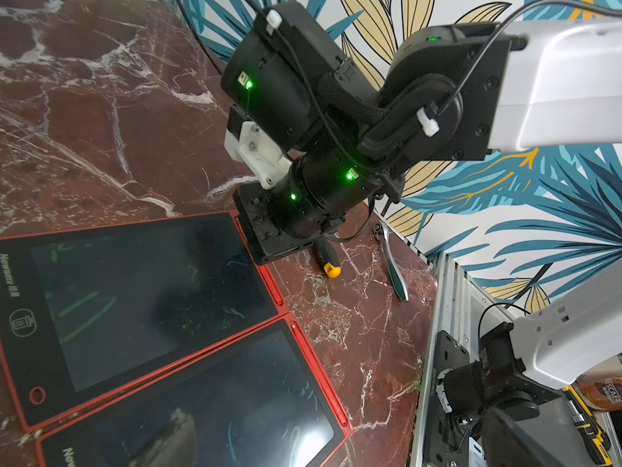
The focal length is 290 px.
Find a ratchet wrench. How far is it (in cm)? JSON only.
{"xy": [394, 269], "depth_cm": 49.7}
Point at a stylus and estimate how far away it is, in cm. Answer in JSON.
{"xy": [318, 372], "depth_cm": 33.4}
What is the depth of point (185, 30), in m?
0.52
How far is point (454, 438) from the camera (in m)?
0.39
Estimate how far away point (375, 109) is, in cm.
18.0
